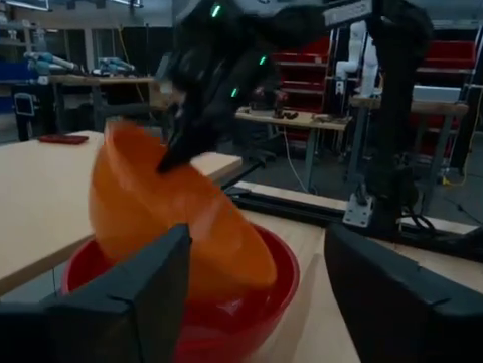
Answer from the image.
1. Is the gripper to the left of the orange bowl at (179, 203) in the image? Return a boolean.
false
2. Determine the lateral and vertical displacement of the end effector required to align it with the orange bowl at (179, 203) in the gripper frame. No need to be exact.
Go 3 inches to the left and 4 inches down.
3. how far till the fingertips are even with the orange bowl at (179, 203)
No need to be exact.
I'd say 11 inches.
